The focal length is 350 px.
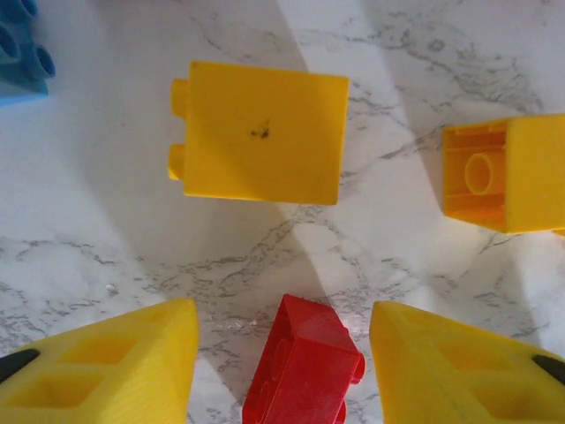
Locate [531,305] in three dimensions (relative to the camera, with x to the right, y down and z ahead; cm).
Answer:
(9.8, 3.7, 13.4)

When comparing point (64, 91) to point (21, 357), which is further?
point (64, 91)

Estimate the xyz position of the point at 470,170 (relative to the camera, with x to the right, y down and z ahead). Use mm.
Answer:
(60, -12, 108)

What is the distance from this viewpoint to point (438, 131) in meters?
0.120

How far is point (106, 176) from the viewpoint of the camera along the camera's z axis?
111mm

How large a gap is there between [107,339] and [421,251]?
0.104 metres

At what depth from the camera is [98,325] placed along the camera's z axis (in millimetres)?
75

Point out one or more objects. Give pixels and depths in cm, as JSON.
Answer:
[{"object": "table", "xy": [415, 52], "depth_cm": 11.5}, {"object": "big yellow brick", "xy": [259, 132], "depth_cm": 8.3}, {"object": "small red brick", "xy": [305, 376], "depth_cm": 9.3}]

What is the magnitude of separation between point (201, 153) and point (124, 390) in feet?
0.167

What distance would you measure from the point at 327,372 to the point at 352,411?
0.054 metres

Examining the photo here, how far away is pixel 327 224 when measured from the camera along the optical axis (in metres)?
0.121

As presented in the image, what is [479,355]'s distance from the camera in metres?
0.069

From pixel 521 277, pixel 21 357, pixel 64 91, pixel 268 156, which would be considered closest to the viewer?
pixel 21 357

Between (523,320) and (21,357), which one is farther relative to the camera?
(523,320)

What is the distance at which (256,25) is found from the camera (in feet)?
0.358

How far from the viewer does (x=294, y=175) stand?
0.085m

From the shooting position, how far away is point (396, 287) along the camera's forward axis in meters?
0.127

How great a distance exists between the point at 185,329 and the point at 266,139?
51 millimetres
